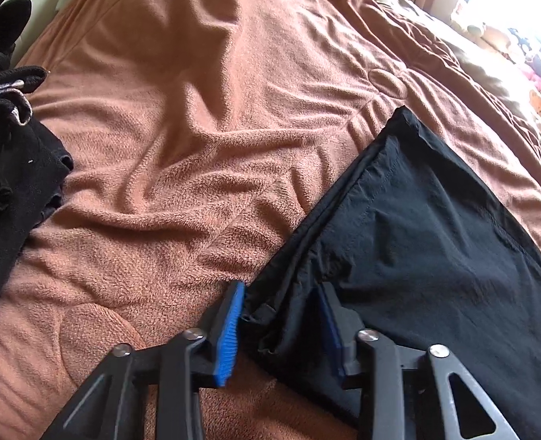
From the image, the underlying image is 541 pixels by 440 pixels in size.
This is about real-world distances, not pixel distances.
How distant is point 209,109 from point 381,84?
8.20 inches

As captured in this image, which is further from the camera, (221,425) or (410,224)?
(410,224)

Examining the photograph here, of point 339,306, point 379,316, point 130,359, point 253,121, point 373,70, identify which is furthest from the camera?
point 373,70

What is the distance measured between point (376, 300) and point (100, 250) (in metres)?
0.148

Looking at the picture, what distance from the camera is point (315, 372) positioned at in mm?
93

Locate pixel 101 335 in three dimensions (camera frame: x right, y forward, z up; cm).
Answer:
(-8.0, 8.6, -5.4)

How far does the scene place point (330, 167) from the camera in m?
0.160

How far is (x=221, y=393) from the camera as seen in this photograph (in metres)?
0.084

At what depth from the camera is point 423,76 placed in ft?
0.848

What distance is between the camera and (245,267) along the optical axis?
0.384 feet

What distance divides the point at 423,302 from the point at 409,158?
11.4cm

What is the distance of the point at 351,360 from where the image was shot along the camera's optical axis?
6.6cm

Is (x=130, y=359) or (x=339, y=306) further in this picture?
(x=339, y=306)

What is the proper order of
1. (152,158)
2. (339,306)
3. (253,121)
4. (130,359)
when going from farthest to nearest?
(253,121)
(152,158)
(339,306)
(130,359)

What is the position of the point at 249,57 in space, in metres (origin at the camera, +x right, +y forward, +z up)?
(-0.022, 0.199, 0.158)

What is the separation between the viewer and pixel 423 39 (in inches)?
14.37

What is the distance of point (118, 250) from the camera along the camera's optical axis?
4.24 inches

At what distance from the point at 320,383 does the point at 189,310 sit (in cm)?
6.8

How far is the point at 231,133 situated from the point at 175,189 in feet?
0.158

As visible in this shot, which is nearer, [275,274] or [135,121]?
[275,274]

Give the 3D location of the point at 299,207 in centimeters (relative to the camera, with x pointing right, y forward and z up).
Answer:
(1.6, 13.7, 0.7)

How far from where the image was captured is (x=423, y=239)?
0.135 meters

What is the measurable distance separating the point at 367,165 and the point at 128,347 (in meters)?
0.170
